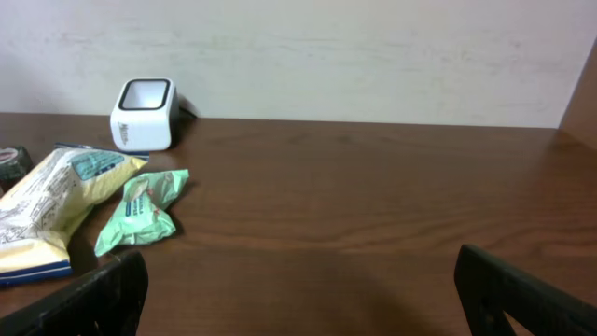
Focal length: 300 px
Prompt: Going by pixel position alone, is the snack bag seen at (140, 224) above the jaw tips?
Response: Yes

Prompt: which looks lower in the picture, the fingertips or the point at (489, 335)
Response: The point at (489, 335)

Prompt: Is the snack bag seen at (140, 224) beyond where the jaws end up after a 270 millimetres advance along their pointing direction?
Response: No

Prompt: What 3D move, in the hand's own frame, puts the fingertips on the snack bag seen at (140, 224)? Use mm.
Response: 157 millimetres left, then 107 millimetres down, then 178 millimetres forward

